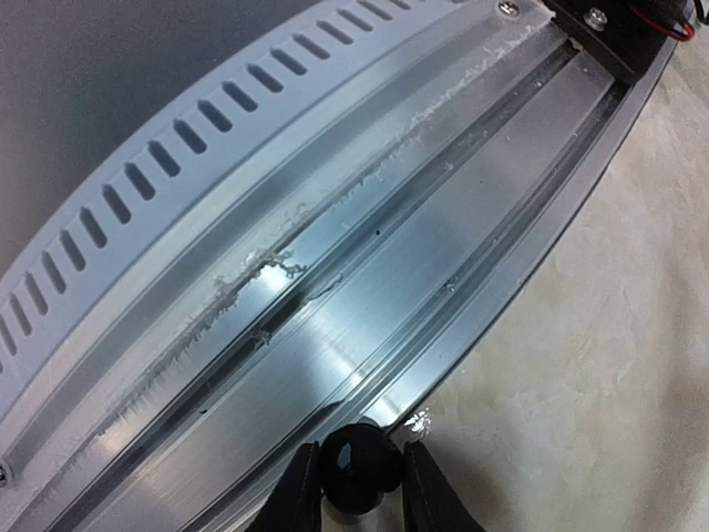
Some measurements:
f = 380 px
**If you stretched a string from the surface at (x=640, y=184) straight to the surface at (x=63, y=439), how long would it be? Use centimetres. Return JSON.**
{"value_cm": 23.5}

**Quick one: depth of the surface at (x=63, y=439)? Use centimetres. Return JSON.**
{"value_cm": 8.9}

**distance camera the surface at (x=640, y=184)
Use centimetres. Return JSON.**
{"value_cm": 12.4}

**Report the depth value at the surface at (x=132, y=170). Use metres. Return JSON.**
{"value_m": 0.109}

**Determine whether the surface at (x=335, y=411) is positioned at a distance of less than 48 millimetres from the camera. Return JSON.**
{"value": false}

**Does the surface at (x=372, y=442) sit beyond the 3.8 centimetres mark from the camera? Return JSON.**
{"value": true}

